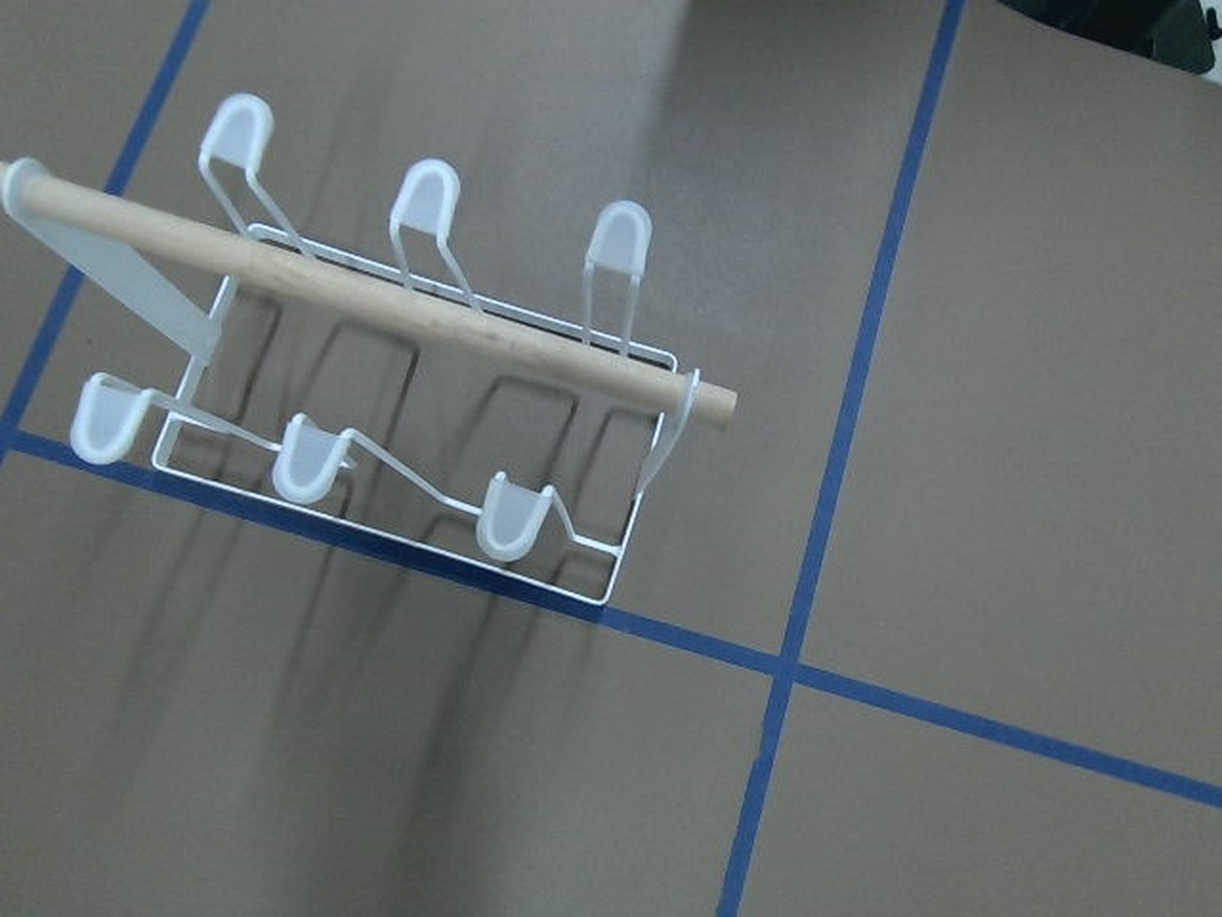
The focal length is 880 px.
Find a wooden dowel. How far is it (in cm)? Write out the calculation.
Location: (371, 300)
Edges: (26, 192), (679, 398)
Size in pixels = √((679 - 26)² + (398 - 192)²) = 685 px
Real size ≈ 21.3 cm
Depth = focal length × real size / size in pixels = 880 × 21.3 / 685 = 27.4 cm
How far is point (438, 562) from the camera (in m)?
0.43
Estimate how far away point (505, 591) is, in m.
0.43
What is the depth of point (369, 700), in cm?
41.9
